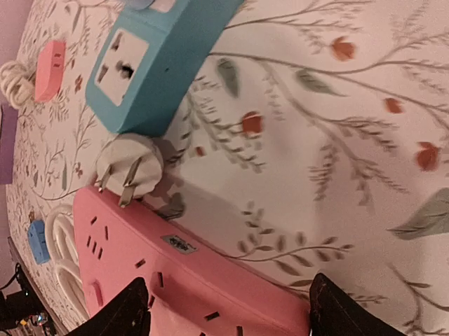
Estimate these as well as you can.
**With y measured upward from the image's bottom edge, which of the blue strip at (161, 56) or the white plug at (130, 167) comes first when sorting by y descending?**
the blue strip

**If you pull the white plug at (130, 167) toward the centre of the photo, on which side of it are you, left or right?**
right

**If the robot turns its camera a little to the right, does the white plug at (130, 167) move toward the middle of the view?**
no

